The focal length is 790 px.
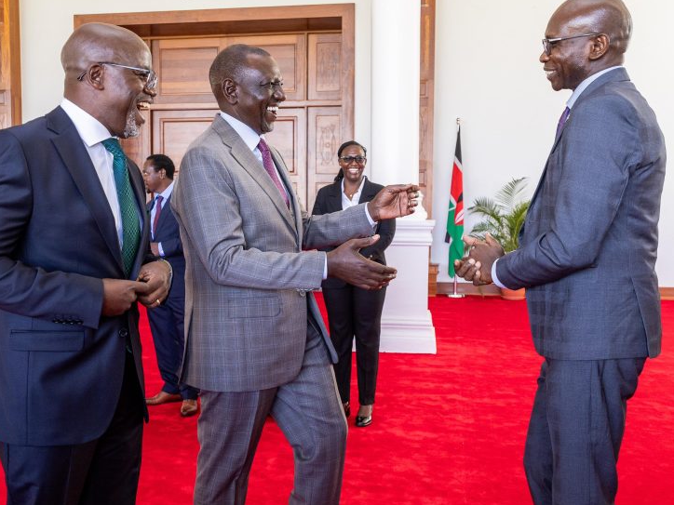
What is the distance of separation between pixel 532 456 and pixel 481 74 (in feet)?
27.5

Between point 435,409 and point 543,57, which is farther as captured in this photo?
point 435,409

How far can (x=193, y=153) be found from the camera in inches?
90.9

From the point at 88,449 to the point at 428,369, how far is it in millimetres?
4248

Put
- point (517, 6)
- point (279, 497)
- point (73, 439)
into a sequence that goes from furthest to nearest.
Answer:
1. point (517, 6)
2. point (279, 497)
3. point (73, 439)

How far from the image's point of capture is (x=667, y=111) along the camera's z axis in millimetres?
9829

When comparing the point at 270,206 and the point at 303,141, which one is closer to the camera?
the point at 270,206

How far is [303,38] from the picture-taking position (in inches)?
418

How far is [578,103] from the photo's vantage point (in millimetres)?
2064

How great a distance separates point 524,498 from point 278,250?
5.72 feet

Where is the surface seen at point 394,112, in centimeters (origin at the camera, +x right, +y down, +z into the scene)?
(49, -121, 691)

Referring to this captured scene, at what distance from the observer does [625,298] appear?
201 cm

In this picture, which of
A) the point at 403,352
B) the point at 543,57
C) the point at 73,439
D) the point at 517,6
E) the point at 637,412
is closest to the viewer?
the point at 73,439

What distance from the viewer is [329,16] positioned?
1011 cm

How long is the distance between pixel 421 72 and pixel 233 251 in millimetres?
8060

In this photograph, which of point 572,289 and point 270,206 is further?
point 270,206

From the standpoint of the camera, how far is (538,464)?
2243 millimetres

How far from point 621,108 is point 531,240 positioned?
407 millimetres

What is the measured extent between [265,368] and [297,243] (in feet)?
1.44

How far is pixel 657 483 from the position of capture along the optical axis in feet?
11.8

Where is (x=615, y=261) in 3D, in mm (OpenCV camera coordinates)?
(700, 24, 2018)

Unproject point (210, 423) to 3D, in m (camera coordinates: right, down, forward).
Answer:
(-0.38, 0.52, 2.38)

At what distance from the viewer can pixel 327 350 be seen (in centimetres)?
255
